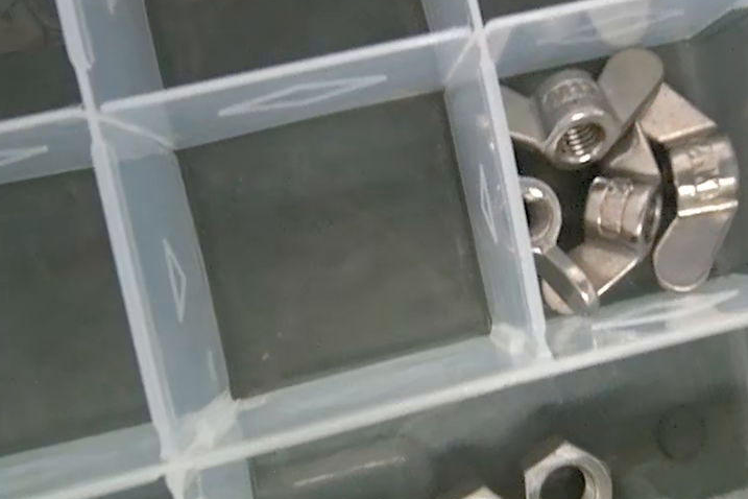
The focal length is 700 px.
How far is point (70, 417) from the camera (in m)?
0.18
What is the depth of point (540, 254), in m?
0.17
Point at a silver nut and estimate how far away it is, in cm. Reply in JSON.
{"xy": [571, 496], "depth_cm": 19.0}
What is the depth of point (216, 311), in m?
0.18
